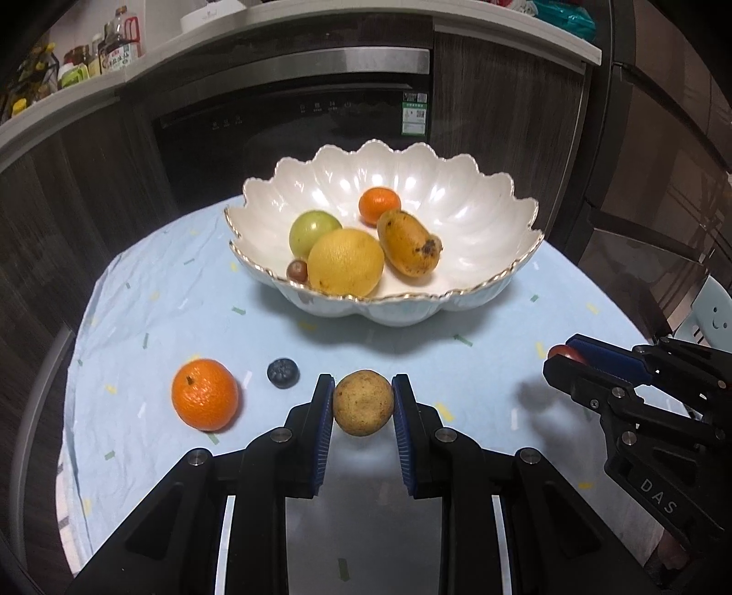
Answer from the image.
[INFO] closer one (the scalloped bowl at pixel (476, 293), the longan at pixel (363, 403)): The longan.
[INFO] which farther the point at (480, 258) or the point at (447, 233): The point at (447, 233).
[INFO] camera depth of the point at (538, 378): 17.4 cm.
